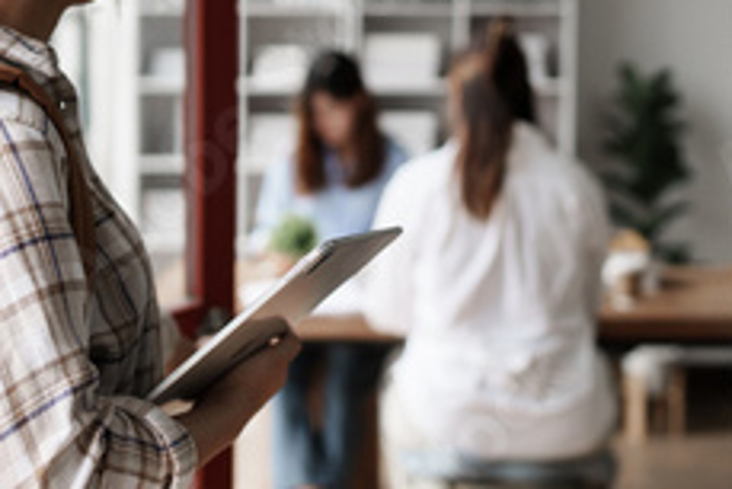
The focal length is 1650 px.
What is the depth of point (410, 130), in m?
6.953
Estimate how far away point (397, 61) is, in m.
6.922
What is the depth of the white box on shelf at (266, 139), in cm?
707.0
